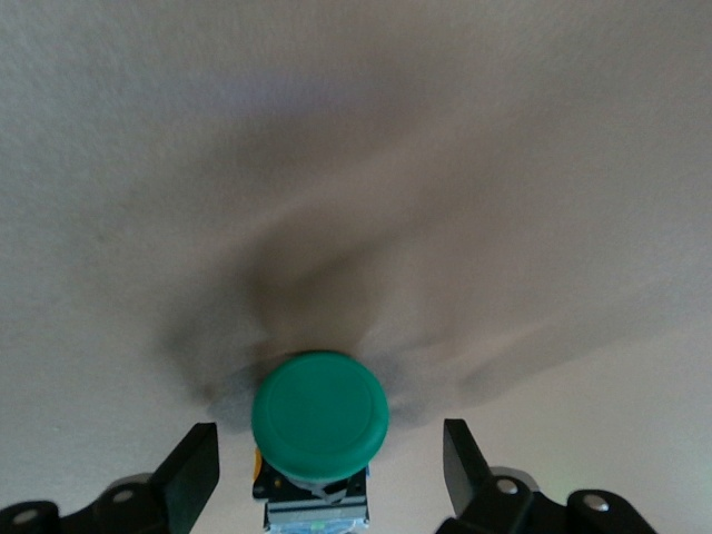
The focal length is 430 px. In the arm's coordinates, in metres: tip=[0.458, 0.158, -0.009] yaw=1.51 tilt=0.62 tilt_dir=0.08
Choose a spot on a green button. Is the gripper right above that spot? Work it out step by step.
Green button: at (318, 414)
Spot straight below the gripper: (332, 434)
Gap right in the image ≈ -0.003 m
Gap up in the image ≈ 0.049 m
Image right, in the arm's axes = (cos(yaw), sin(yaw)) = (cos(1.51), sin(1.51)) = (0.061, 0.998)
Image up, in the arm's axes = (-sin(yaw), cos(yaw)) = (-0.998, 0.061)
Move = gap right × image right + gap up × image up = -0.003 × (0.061, 0.998) + 0.049 × (-0.998, 0.061) = (-0.049, 0.000) m
New position = tip + move = (0.458, 0.158) + (-0.049, 0.000) = (0.409, 0.158) m
Distance to move = √((-0.049)² + 0.000²) = 0.049 m
Lined up (within 0.02 m)? 0.049 ≥ 0.02, so no
